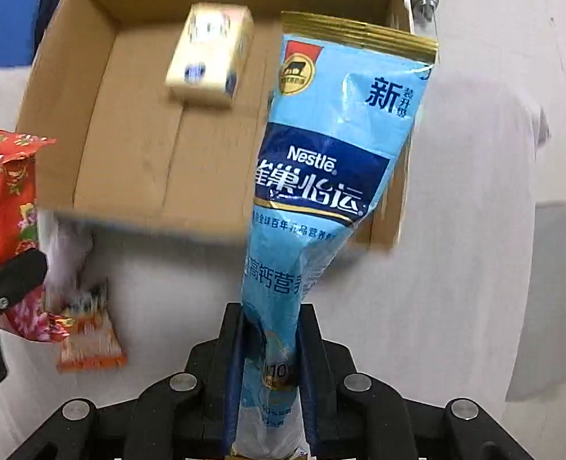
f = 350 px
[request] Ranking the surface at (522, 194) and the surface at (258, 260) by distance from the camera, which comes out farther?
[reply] the surface at (522, 194)
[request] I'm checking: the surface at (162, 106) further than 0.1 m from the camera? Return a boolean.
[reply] true
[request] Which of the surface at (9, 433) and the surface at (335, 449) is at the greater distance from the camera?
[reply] the surface at (9, 433)
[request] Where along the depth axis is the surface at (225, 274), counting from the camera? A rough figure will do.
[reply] around 0.31 m
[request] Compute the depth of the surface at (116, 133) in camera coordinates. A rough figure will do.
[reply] around 0.33 m
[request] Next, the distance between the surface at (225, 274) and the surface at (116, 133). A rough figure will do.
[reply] around 0.19 m
